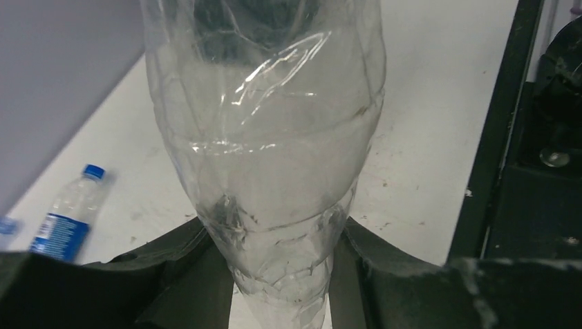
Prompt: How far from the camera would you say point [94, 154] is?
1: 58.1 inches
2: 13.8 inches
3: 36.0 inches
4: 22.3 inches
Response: 4

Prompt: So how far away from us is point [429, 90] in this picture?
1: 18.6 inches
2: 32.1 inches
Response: 1

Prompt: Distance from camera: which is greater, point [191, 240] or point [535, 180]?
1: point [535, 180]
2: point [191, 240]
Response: 1

